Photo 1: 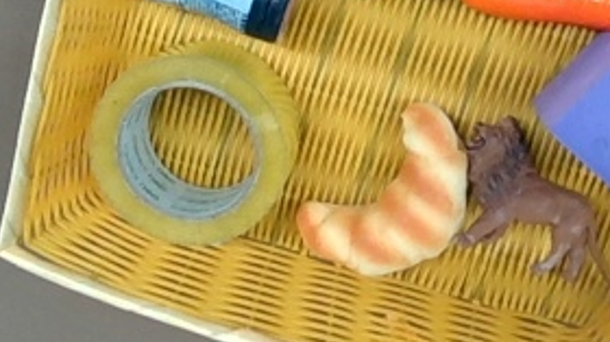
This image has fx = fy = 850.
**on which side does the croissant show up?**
Right.

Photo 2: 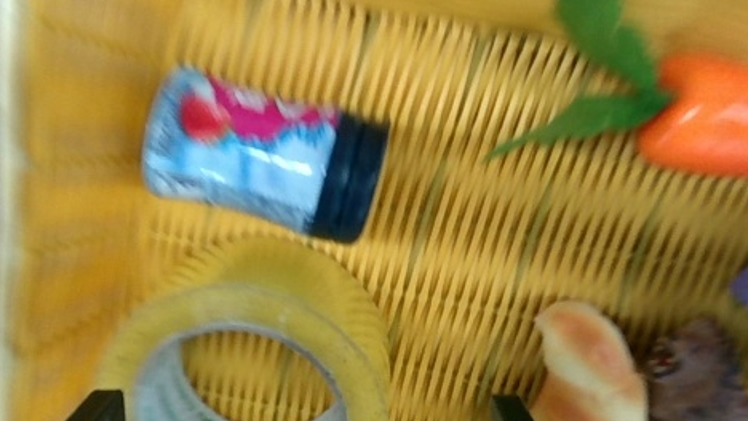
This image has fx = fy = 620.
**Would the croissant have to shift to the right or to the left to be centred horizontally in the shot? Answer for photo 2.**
Left.

